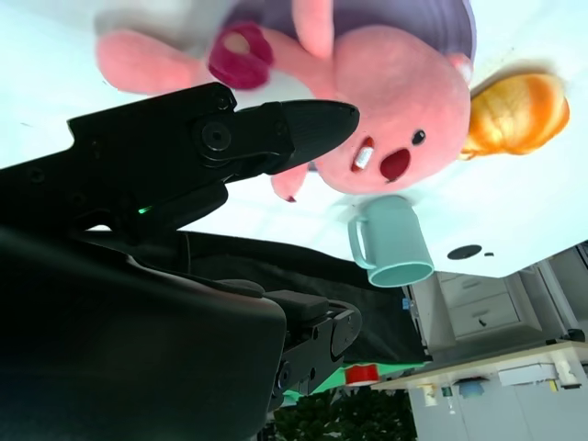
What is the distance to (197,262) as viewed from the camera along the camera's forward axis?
88.1 cm

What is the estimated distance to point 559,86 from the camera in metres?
0.297

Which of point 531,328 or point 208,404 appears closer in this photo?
point 208,404

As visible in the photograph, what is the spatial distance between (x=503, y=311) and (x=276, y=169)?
6.131 feet

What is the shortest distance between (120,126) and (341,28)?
23.0 centimetres

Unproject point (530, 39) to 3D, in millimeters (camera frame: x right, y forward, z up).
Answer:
(183, 280, 144)

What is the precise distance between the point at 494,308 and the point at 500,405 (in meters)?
0.535

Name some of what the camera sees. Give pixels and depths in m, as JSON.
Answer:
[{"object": "doll", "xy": [386, 83], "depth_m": 0.207}]

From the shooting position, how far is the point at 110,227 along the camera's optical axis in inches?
3.04

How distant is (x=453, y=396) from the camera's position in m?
2.044

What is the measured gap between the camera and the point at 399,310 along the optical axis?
106.9cm

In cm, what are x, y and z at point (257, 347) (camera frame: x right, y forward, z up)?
(-0.9, 7.9, -2.7)

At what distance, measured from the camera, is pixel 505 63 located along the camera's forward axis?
0.298 meters

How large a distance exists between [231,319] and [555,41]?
0.344 meters

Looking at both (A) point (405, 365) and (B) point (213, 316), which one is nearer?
(B) point (213, 316)

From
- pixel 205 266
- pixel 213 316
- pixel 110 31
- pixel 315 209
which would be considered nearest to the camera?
pixel 213 316

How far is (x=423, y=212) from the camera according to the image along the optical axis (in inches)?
19.80

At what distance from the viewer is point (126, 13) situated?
0.814 feet
